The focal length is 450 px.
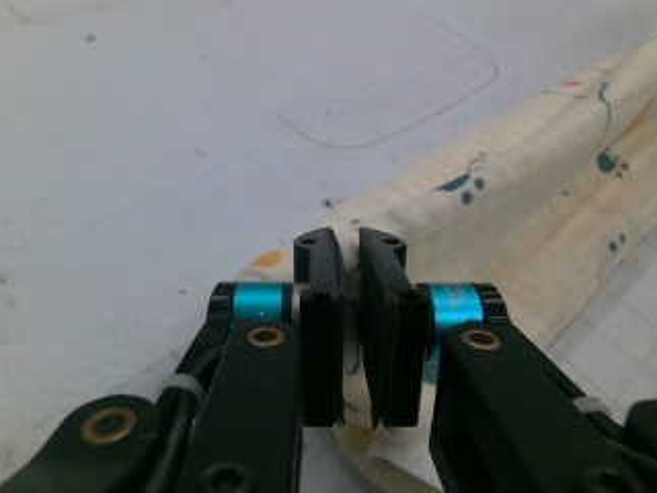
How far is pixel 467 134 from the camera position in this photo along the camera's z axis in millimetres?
213

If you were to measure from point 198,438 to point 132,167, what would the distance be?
14.5cm

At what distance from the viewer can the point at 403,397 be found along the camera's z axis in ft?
0.262

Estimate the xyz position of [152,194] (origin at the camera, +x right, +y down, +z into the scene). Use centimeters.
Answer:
(-6.6, -2.0, 16.3)

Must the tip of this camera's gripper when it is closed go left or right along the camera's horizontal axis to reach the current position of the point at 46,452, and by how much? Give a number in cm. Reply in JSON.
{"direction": "left", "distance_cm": 3.5}

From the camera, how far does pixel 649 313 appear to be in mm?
170

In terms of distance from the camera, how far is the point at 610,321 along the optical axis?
6.47 inches

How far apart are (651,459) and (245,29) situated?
0.255m

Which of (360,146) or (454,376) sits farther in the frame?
(360,146)

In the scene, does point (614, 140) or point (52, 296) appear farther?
point (614, 140)

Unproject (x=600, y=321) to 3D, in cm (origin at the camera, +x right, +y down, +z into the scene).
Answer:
(9.6, 2.7, 16.4)

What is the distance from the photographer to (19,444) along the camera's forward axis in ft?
0.353

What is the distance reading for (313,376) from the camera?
0.263 ft

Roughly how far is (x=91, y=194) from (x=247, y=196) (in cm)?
5.7

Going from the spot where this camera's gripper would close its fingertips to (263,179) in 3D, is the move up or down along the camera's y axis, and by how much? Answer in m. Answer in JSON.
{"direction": "up", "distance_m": 0.034}

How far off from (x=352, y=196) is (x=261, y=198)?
36 millimetres

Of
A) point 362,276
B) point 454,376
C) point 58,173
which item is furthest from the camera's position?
point 58,173

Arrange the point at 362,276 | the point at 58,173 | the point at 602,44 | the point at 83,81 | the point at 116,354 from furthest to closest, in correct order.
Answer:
the point at 602,44, the point at 83,81, the point at 58,173, the point at 116,354, the point at 362,276

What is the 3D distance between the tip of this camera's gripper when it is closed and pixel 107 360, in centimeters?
7.1

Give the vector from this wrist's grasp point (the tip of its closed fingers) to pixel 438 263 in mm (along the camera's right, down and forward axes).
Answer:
(32, -2, 29)

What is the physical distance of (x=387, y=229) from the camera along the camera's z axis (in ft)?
0.400

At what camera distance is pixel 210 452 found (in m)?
0.048

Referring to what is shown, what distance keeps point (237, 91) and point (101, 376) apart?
14.3 cm

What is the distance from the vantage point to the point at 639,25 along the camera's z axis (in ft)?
1.096

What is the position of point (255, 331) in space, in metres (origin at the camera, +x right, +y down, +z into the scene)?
(-0.012, 0.013, 0.070)

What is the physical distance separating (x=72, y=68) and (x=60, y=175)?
0.071 m

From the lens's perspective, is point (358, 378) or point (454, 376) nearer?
point (454, 376)
